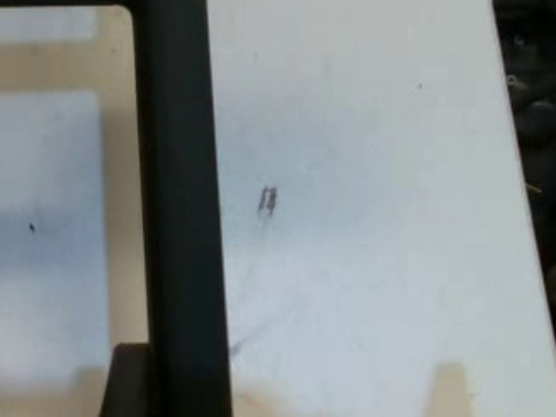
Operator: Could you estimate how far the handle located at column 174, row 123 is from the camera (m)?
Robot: 0.18 m.
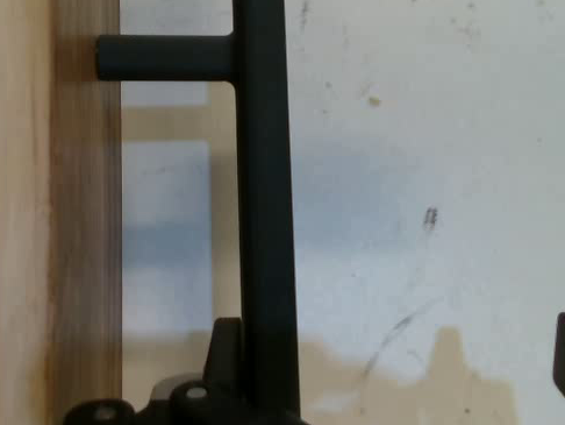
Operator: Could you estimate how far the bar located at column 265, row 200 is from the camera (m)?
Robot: 0.17 m.
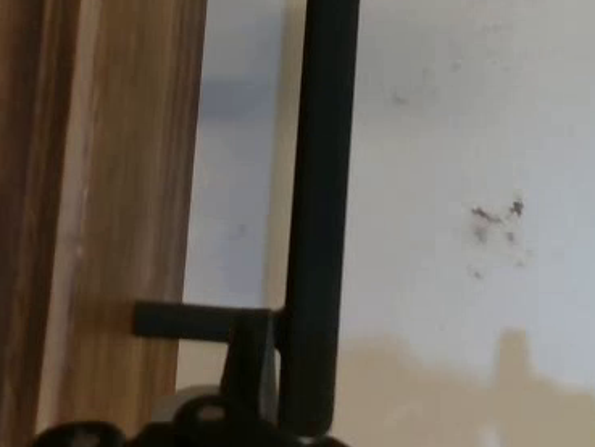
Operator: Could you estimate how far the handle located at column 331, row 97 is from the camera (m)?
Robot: 0.26 m.
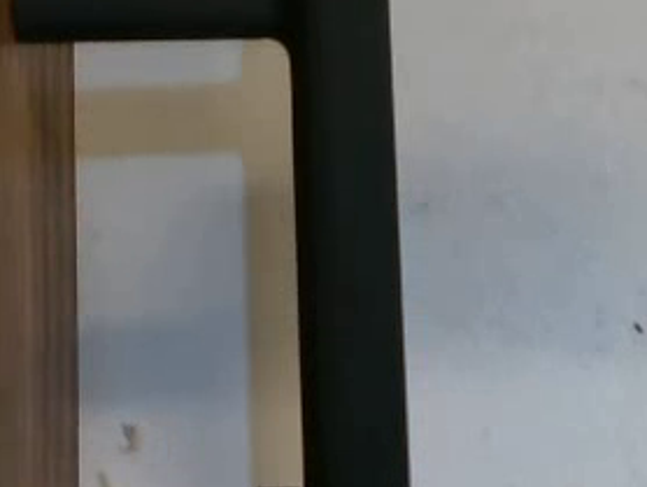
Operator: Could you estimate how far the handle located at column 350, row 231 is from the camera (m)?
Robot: 0.18 m.
